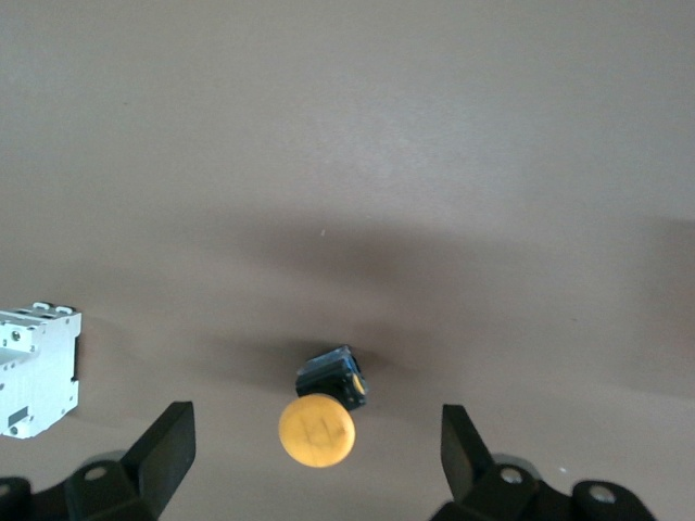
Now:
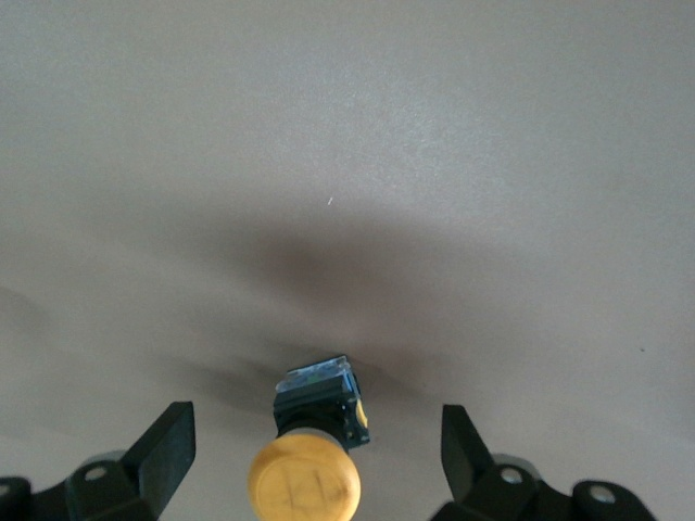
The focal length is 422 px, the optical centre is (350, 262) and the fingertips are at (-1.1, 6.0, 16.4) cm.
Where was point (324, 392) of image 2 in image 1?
[329, 371]
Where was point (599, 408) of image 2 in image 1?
[554, 372]
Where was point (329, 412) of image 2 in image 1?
[332, 383]
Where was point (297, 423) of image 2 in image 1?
[310, 391]
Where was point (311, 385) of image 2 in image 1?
[320, 368]
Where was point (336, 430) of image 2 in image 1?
[337, 394]
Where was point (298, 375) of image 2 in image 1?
[313, 362]
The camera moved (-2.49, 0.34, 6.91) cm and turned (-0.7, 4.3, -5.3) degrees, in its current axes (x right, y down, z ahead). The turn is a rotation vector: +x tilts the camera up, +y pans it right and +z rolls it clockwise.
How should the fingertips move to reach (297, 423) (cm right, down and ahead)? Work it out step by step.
In image 1: (310, 391)
Lens distortion: small
Without the rotation = (310, 391) rotated by (0.7, -4.3, 5.3) degrees = (266, 381)
Disparity in y = 381 - 423 = -42 px
Pixels from centre = 381 - 262 = 119 px
Depth = (focal length * move down - pixels from centre * move ahead) / disparity = (422 * 0.34 - 119 * 6.91) / (-42) = (143.48 - 822.29) / (-42) = -678.81 / (-42) = 16.2 cm
Right of the camera = (x - centre x) * depth / focal length = (297 - 350) * 16.2 / 422 = -2.0 cm
Down from the camera = (y - centre y) * depth / focal length = (423 - 262) * 16.2 / 422 = 6.2 cm
Offset = (right, down, depth) - fingertips = (-2.0, 6.2, 16.2) - (-1.1, 6.0, 16.4) = (-0.9, 0.2, -0.2) cm
Between the fingers? yes
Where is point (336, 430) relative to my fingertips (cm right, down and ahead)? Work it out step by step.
In image 1: (337, 394)
Lens distortion: small
Without the rotation = (337, 394) rotated by (0.7, -4.3, 5.3) degrees = (293, 386)
Disparity in y = 386 - 430 = -44 px
Pixels from centre = 386 - 262 = 124 px
Depth = (focal length * move down - pixels from centre * move ahead) / disparity = (422 * 0.34 - 124 * 6.91) / (-44) = (143.48 - 856.84) / (-44) = -713.36 / (-44) = 16.2 cm
Right of the camera = (x - centre x) * depth / focal length = (336 - 350) * 16.2 / 422 = -0.5 cm
Down from the camera = (y - centre y) * depth / focal length = (430 - 262) * 16.2 / 422 = 6.4 cm
Offset = (right, down, depth) - fingertips = (-0.5, 6.4, 16.2) - (-1.1, 6.0, 16.4) = (0.6, 0.4, -0.2) cm
Between the fingers? yes
